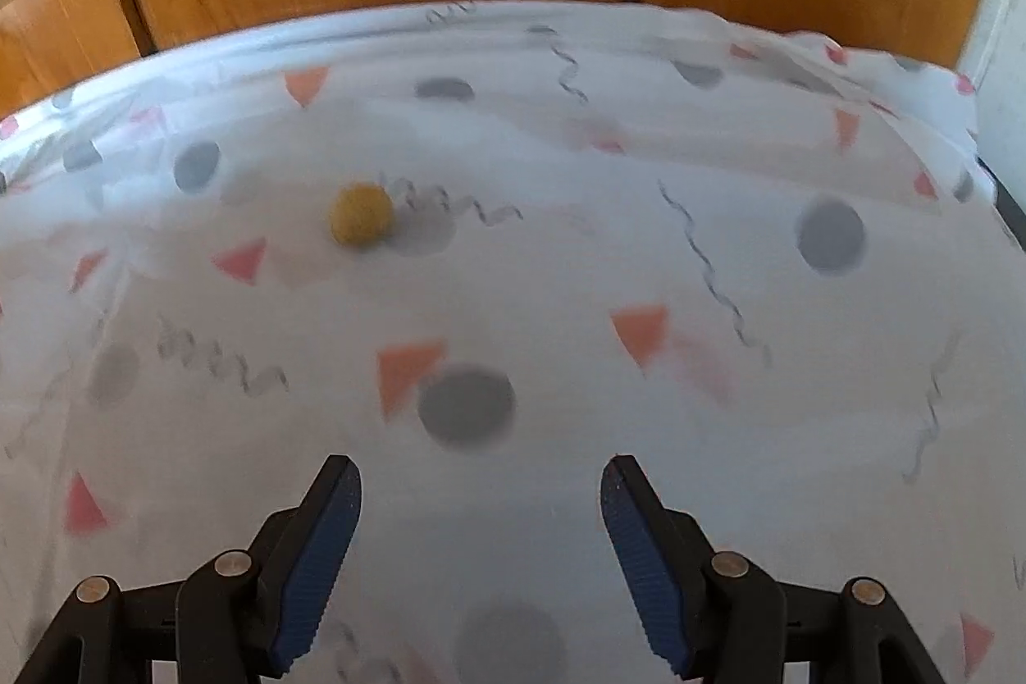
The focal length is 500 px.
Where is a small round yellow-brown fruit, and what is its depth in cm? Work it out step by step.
Position in the image: (365, 210)
Edges: (330, 215), (394, 215)
Size in the image = 394 − 330 = 64 px
Actual size ≈ 2.6 cm
Depth = focal length × actual size ÷ size in the image = 500 × 2.6 ÷ 64 = 20.3 cm
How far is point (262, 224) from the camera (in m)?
0.215
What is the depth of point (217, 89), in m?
0.231
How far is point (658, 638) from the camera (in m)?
0.067
